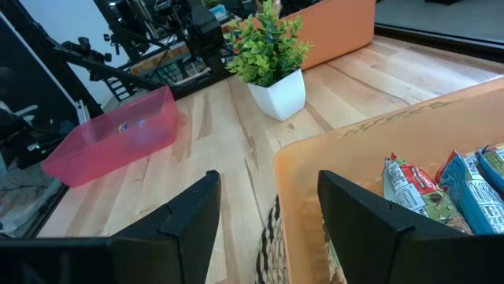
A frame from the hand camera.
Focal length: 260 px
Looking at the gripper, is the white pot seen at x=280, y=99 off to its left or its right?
right
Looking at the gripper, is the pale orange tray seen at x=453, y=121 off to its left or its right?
right
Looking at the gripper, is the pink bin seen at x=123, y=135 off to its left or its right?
left
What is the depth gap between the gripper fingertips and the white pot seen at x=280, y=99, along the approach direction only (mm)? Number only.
287
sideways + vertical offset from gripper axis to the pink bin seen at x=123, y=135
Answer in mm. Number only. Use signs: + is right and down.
(-246, 103)
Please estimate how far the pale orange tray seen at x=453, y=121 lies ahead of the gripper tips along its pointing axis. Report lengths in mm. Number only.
110
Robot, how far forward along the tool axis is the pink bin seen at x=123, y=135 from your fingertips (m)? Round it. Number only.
0.35
